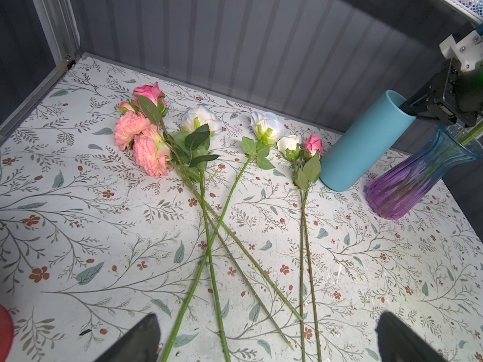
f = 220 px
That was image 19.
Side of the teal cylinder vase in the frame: right.
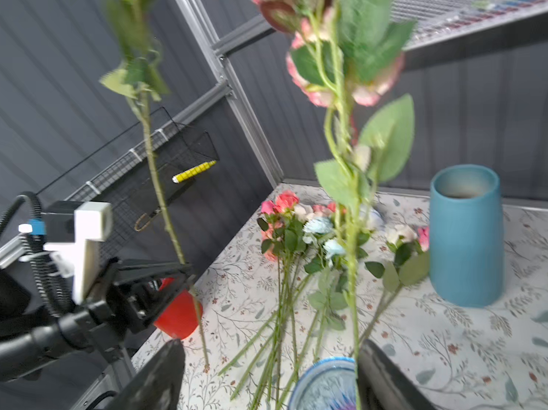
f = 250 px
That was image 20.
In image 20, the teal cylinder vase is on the right.
